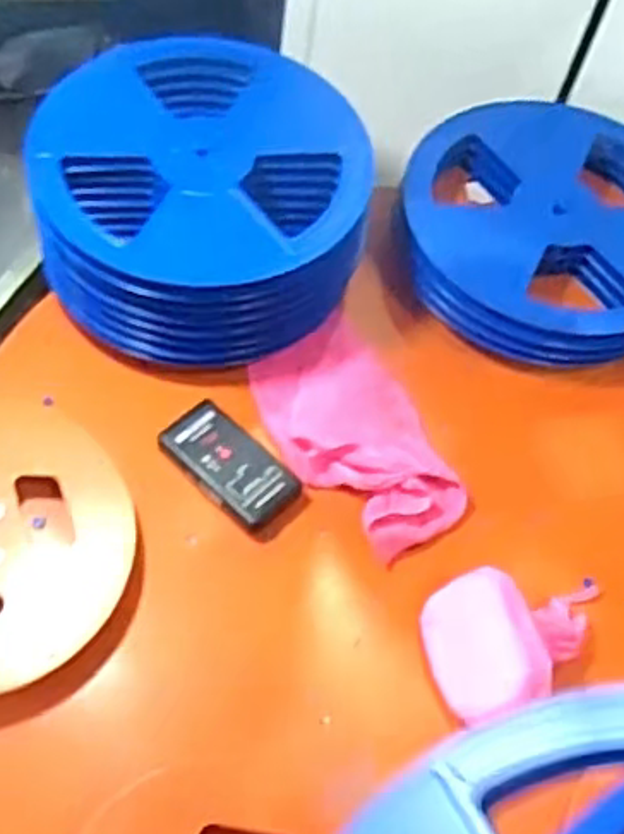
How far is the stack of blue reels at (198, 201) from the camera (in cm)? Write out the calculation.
Edges: (25, 179), (374, 179)
Real size ≈ 35.2 cm
Size in the image = 374 - 25 = 349 px
Focal length ≈ 980 px
Distance from the camera = focal length · real size / size in the image = 980 · 35.2 / 349 = 98.8 cm
